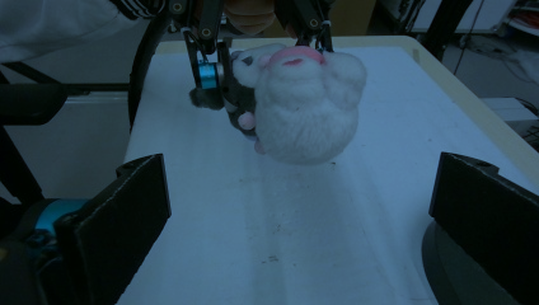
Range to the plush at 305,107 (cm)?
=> ~11.0cm
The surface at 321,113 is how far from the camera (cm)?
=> ~11.2cm
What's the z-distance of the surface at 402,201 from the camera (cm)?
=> ~31.7cm
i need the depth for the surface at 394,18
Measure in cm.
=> ~200.1cm
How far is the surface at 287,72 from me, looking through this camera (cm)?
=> ~10.9cm
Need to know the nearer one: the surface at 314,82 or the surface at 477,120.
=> the surface at 314,82
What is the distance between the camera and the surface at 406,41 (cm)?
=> ~64.7cm
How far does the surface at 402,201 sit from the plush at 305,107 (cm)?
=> ~26.0cm
